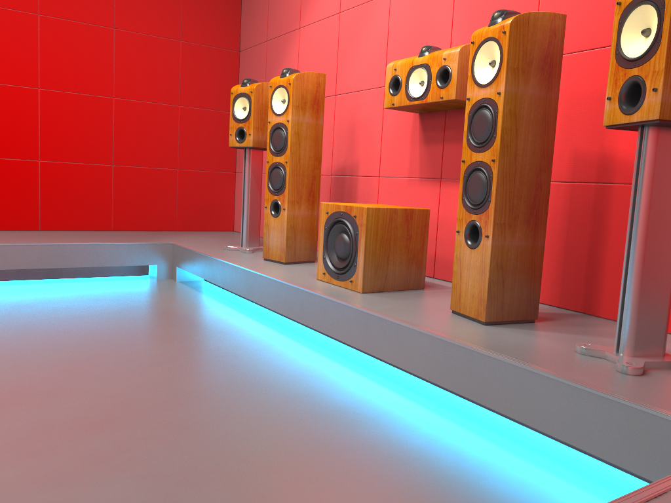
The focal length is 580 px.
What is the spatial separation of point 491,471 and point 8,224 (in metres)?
3.81

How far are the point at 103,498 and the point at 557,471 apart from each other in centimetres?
109

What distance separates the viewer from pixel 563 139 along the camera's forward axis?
230cm

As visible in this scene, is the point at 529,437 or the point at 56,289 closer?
the point at 529,437

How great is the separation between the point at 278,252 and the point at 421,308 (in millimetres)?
1186

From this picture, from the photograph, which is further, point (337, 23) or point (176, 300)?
point (337, 23)

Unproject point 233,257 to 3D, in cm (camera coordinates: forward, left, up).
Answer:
(334, 59, -3)

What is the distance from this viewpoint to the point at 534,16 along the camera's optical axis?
1869 mm

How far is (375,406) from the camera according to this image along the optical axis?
1.85m

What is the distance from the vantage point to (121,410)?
1708 mm

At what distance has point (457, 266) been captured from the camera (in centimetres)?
208

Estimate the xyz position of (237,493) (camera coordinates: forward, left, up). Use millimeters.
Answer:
(1289, 217, -537)

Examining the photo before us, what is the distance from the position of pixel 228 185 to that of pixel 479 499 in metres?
3.97

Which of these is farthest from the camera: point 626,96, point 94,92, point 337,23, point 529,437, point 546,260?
point 94,92

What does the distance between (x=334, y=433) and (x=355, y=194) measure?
205 cm

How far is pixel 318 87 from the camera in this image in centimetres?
315

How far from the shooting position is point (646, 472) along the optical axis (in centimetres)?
125

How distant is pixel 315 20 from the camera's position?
3831 mm

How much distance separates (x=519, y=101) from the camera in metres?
1.89

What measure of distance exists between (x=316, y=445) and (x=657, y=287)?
1009mm

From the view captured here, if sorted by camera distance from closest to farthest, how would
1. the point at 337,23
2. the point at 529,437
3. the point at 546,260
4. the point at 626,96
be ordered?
the point at 626,96 < the point at 529,437 < the point at 546,260 < the point at 337,23

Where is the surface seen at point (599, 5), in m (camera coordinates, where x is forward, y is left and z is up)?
(2.16, -0.98, 0.92)

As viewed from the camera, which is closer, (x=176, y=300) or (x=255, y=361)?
(x=255, y=361)
